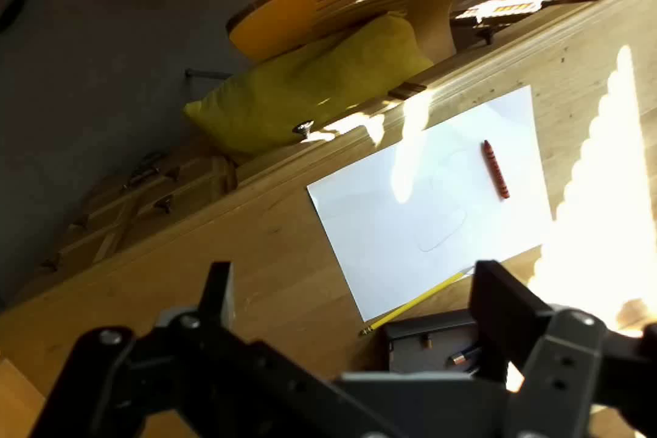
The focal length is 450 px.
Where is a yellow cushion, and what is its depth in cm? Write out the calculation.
Position in the image: (304, 86)
Edge pixels: (208, 134), (416, 39)
Size in pixels = √((416 − 208)² + (134 − 39)²) = 229 px
Actual size ≈ 37.8 cm
Distance = focal length × actual size / size in pixels = 450 × 37.8 / 229 = 74.3 cm
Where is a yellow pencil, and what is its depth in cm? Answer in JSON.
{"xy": [413, 302], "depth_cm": 60.7}
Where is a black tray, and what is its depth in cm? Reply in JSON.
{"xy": [426, 323], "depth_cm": 59.6}
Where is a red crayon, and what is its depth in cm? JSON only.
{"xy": [496, 170], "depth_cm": 55.2}
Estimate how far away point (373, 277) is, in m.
0.585
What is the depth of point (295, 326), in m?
0.600
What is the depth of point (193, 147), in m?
1.046
